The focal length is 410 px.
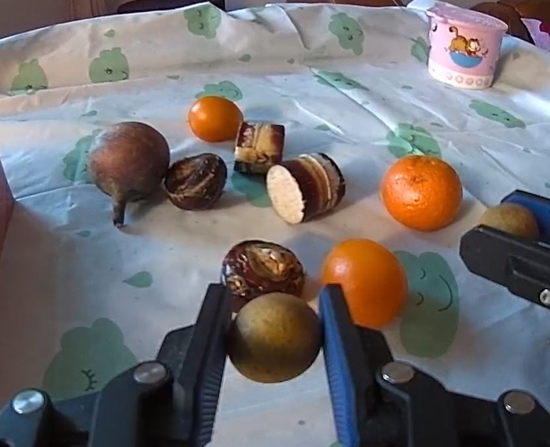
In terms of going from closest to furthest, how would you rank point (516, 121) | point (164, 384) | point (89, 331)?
point (164, 384), point (89, 331), point (516, 121)

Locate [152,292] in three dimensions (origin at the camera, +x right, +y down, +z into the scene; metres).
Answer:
(-0.056, 0.032, 0.177)

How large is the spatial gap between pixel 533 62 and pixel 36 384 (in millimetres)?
577

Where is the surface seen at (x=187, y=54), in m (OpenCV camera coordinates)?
(-0.095, -0.180, 0.401)

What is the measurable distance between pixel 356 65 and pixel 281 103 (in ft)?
0.517

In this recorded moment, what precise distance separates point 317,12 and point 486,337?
43.8cm

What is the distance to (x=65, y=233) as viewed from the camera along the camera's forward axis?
0.667 ft

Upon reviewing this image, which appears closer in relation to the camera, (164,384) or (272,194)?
(164,384)

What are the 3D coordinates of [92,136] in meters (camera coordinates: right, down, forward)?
(-0.142, -0.066, 0.288)

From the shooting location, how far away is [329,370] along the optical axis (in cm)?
9.5

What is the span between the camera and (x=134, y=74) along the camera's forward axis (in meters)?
0.390

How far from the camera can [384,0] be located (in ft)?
4.030

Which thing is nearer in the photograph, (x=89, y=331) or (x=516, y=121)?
(x=89, y=331)

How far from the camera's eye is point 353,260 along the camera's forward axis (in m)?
0.155

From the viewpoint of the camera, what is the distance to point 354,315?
15.1cm

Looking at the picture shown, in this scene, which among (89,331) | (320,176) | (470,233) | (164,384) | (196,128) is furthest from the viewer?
(196,128)

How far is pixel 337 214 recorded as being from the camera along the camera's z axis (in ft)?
0.740

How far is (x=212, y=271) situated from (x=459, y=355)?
0.388 ft

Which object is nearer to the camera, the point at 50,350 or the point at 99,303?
the point at 50,350

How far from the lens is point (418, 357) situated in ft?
0.500

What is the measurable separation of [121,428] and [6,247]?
0.182m

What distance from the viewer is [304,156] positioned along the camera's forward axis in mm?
215

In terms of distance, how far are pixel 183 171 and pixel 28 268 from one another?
0.101 m
